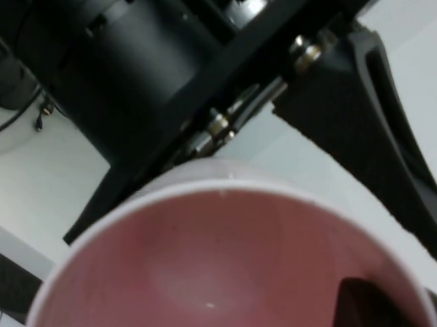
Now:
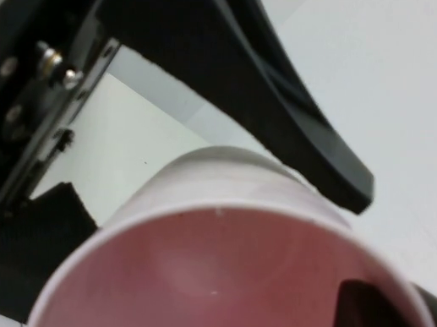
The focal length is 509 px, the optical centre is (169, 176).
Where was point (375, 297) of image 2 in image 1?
on the gripper
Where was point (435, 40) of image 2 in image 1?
out of view
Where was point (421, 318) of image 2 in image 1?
on the gripper
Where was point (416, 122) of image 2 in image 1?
out of view
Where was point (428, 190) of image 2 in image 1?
out of view
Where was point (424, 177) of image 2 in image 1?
out of view
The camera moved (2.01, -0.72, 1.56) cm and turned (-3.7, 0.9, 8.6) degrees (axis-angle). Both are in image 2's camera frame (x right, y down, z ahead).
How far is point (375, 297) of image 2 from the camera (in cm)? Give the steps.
Match in image 1: it moves with the camera, so can't triangulate
Depth by eye ~ 10.3 cm
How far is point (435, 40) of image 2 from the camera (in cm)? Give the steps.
Match in image 1: out of view, so can't triangulate
Depth by eye ~ 62.7 cm
